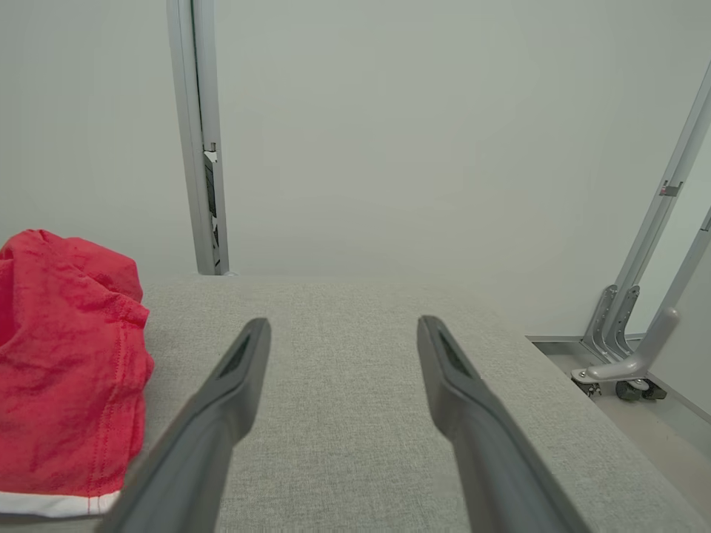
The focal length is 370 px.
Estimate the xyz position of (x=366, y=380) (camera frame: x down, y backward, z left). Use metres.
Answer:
(0.099, -0.311, -0.009)

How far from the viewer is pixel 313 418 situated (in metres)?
0.26

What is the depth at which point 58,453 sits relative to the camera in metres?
0.18

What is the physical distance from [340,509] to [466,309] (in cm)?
33.0

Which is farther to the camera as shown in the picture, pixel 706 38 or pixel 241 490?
pixel 706 38

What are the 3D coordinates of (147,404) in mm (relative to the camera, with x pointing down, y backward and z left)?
(101, -251, 152)

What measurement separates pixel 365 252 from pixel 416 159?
0.22 metres

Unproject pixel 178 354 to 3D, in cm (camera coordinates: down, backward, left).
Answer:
(7.7, -30.8, 15.5)

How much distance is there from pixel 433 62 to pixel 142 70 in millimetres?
517

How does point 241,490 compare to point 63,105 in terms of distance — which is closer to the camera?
point 241,490

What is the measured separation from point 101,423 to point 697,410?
1.06 metres

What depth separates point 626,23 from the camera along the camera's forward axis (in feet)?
2.40

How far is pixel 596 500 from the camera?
0.763 ft

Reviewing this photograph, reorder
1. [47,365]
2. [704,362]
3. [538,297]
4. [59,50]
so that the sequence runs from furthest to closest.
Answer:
[538,297]
[704,362]
[59,50]
[47,365]

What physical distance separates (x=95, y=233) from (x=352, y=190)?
1.727 feet

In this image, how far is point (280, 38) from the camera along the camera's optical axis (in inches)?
25.90

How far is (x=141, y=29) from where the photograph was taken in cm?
60.3

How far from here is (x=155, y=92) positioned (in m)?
0.64

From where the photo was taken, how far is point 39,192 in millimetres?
667

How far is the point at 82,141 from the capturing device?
64.8 centimetres

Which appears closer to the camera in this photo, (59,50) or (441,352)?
(441,352)

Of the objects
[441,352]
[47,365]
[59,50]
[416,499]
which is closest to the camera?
[441,352]

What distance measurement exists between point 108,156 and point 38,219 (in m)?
0.20
